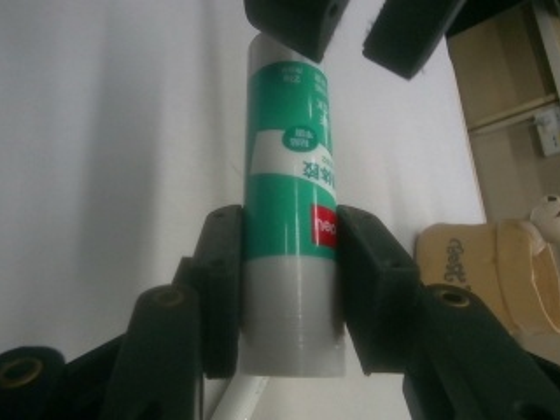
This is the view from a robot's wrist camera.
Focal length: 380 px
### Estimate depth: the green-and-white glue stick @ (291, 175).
Approximately 8.4 cm.

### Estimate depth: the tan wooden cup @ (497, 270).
Approximately 25.3 cm.

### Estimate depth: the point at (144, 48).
Approximately 15.5 cm.

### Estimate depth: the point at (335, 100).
Approximately 26.4 cm.

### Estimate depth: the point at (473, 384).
Approximately 5.1 cm.

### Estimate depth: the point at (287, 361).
Approximately 7.1 cm.

